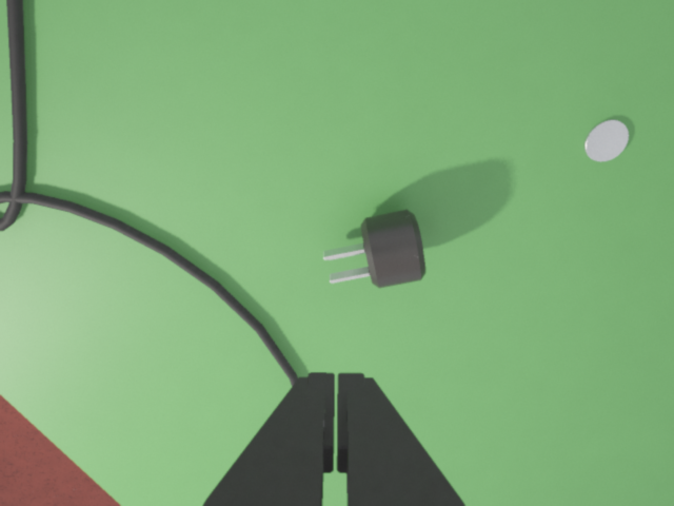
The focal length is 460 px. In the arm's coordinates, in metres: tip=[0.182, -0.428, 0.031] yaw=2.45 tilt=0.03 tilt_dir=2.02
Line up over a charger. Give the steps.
Charger: pixel (385, 251)
Where the gripper would land: (332, 217)
Offset right in the picture: about 0.022 m
Offset up in the picture: about -0.004 m
Picture right, in the arm's axes = (cos(yaw), sin(yaw)) = (cos(2.45), sin(2.45)) = (-0.770, 0.638)
Picture up, in the arm's axes = (-sin(yaw), cos(yaw)) = (-0.638, -0.770)
Move = offset right * picture right + offset up * picture up = 0.022 * (-0.770, 0.638) + (-0.004) * (-0.638, -0.770) = (-0.014, 0.017) m
New position = tip + move = (0.182, -0.428) + (-0.014, 0.017) = (0.168, -0.411) m
Length of the move = sqrt((-0.014)^2 + 0.017^2) = 0.022 m
Lined up to begin with (within 0.02 m)? 0.022 >= 0.02, so no
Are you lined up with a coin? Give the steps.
Coin: pixel (606, 140)
Where the gripper would land: (332, 217)
Offset right in the picture: about 0.121 m
Offset up in the picture: about 0.038 m
Picture right, in the arm's axes = (cos(yaw), sin(yaw)) = (cos(2.45), sin(2.45)) = (-0.770, 0.638)
Picture up, in the arm's axes = (-sin(yaw), cos(yaw)) = (-0.638, -0.770)
Move = offset right * picture right + offset up * picture up = 0.121 * (-0.770, 0.638) + 0.038 * (-0.638, -0.770) = (-0.117, 0.048) m
New position = tip + move = (0.182, -0.428) + (-0.117, 0.048) = (0.065, -0.380) m
Length of the move = sqrt((-0.117)^2 + 0.048^2) = 0.126 m
Lined up (within 0.02 m)? 0.126 >= 0.02, so no
